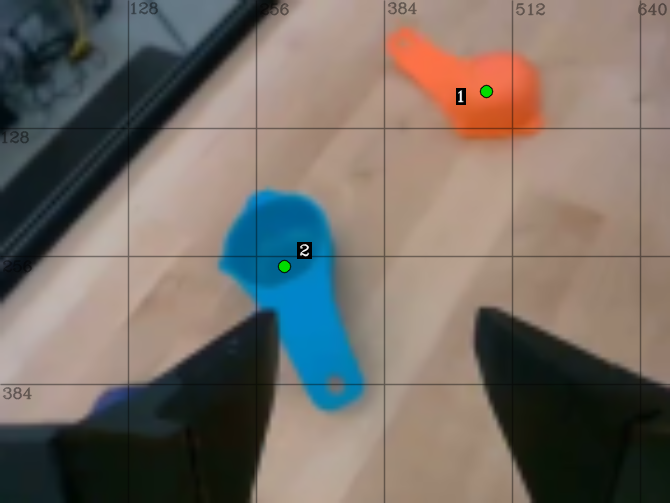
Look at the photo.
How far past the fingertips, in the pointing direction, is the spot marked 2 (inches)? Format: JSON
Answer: {"result_in": 7.0}
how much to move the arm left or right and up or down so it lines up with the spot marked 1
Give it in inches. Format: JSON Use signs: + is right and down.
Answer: {"right_in": 3.4, "down_in": -2.2}
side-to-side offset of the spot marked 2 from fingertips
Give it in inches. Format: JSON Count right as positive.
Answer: {"right_in": -1.7}
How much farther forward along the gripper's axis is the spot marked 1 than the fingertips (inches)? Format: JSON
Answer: {"result_in": 8.4}
